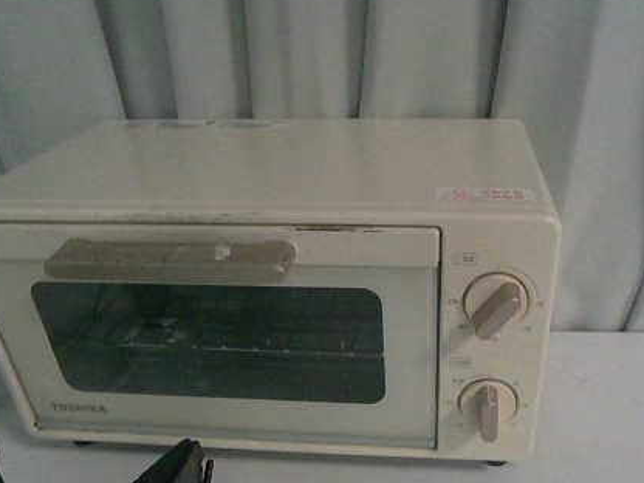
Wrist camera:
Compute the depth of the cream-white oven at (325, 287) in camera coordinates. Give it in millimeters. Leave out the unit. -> 359
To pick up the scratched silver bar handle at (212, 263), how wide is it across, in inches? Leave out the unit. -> 0.9
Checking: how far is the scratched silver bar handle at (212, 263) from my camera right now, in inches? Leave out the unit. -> 12.8
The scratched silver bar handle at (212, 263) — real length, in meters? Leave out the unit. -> 0.137
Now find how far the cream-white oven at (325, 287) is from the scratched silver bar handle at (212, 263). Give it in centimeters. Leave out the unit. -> 6.7
